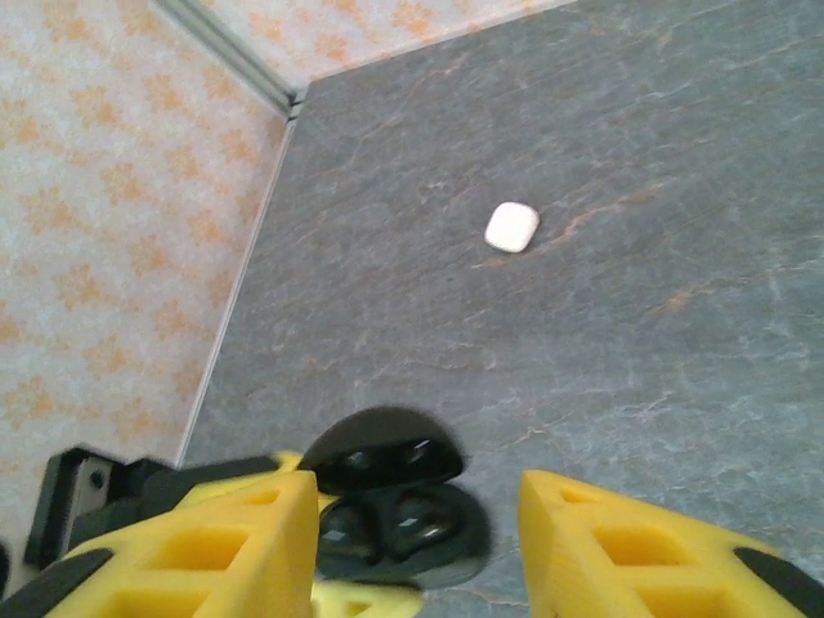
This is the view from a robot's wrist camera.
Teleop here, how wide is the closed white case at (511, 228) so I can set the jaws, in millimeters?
46 mm.

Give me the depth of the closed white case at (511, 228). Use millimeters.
464 mm.

